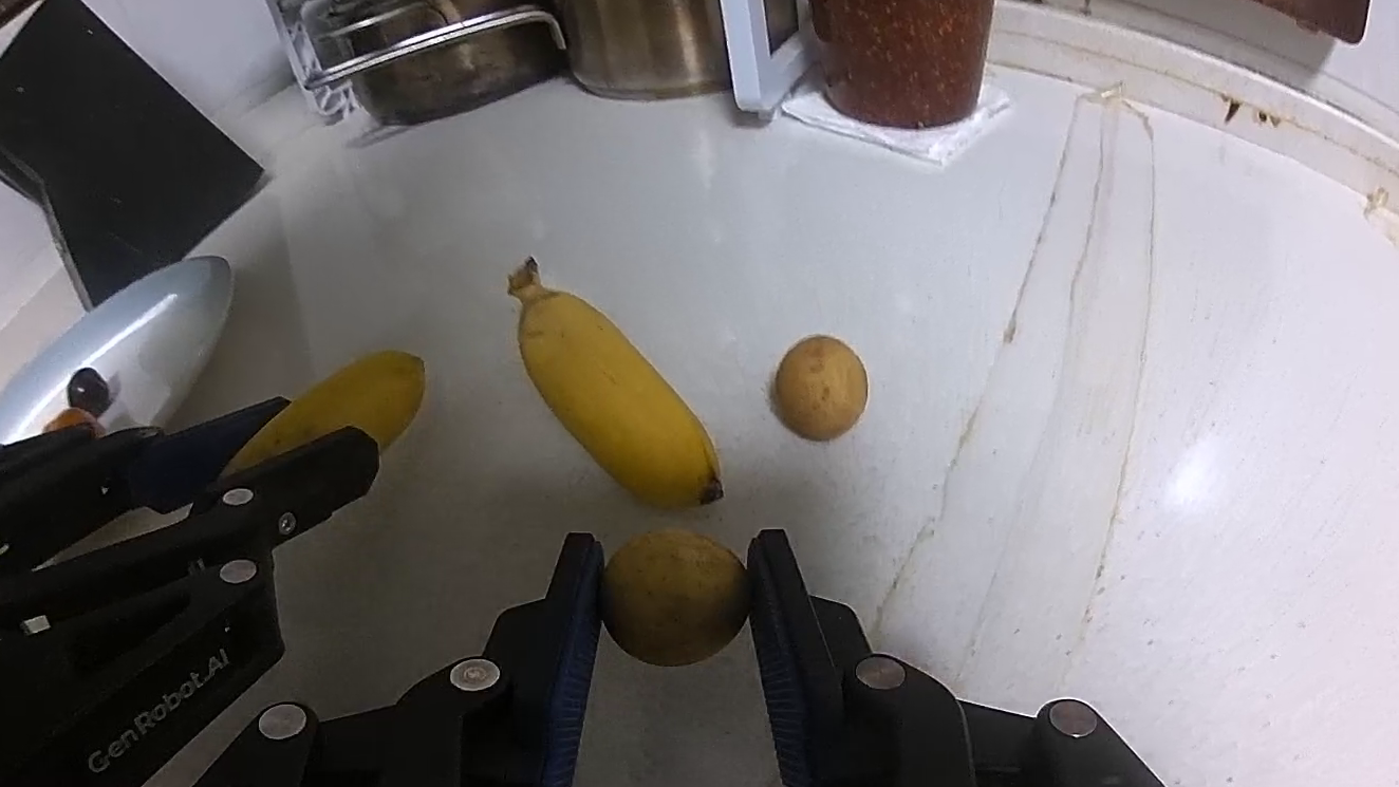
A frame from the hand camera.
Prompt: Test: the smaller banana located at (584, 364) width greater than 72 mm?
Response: no

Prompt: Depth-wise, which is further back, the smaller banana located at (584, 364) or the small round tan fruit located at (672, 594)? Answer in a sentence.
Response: When the smaller banana located at (584, 364) and the small round tan fruit located at (672, 594) are compared by camera distance, the farther is the smaller banana.

